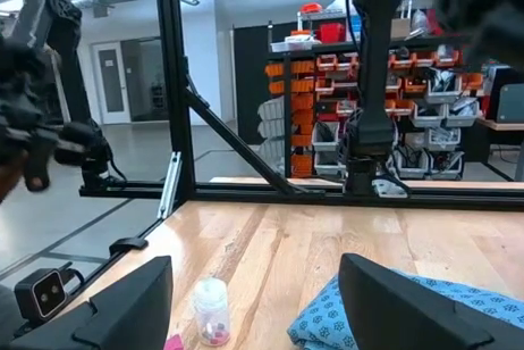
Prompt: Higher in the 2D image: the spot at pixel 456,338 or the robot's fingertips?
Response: The robot's fingertips are higher in the 2D image.

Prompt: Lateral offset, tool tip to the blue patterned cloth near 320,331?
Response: 7.8 centimetres right, approximately.

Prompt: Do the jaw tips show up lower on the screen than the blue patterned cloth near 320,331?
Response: No.

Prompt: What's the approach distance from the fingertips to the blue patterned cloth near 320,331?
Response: Around 16.6 centimetres to go.

